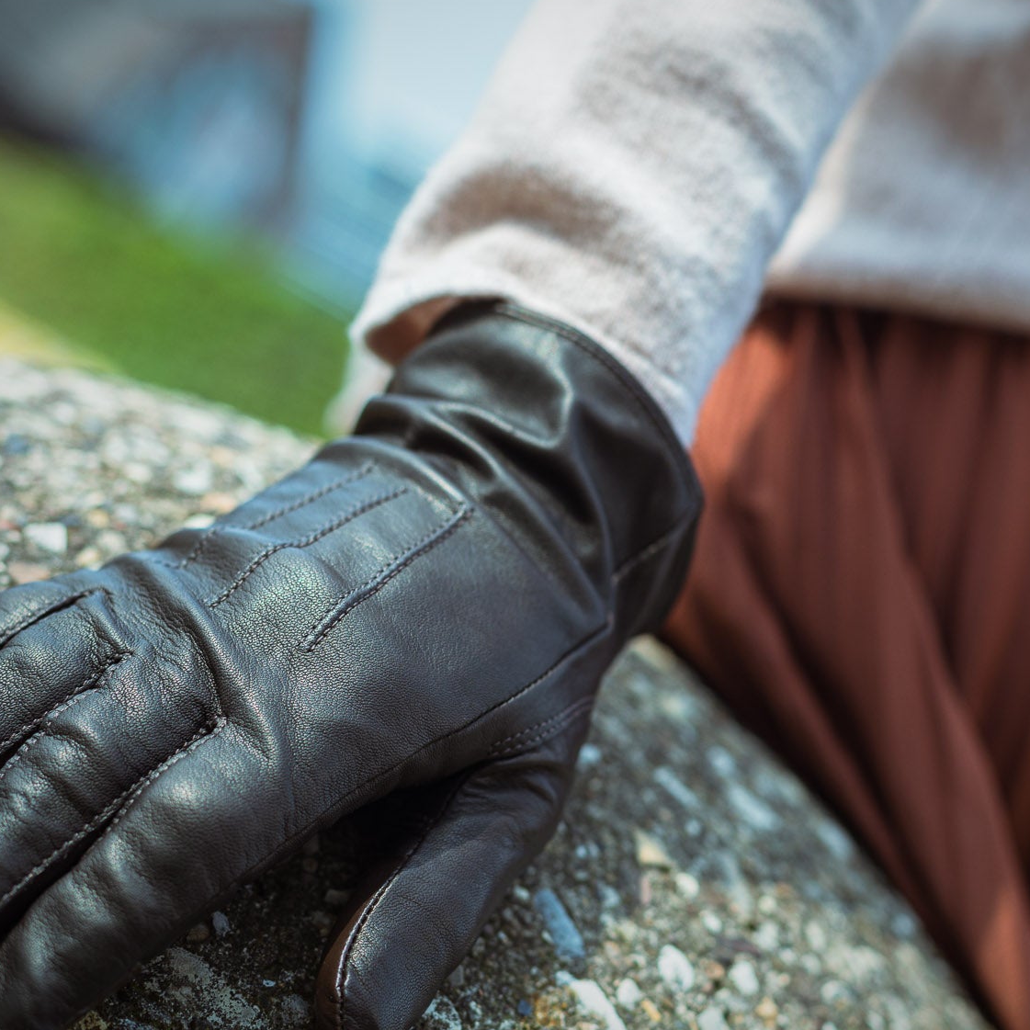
Looking at this photo, is the sweater cuff at (435,299) farther from the camera than the black leather glove at (242,718)?
A) Yes
B) No

A

Is pixel (813,118) nearer the camera than pixel (903,141) is?
A) No
B) Yes

B

How far is pixel (621,932) from me, looking through this camera?
A) 5.8 in
B) 20.9 in
C) 11.0 in
D) 39.8 in

C

Does the gap between the lens and pixel (741,540) exceed 30 in?
A) Yes
B) No

B

Based on this photo, what's the distance between pixel (813,118) and the black leather glove at (242,718)?
A) 3.8 in
B) 1.9 in
C) 7.9 in

C

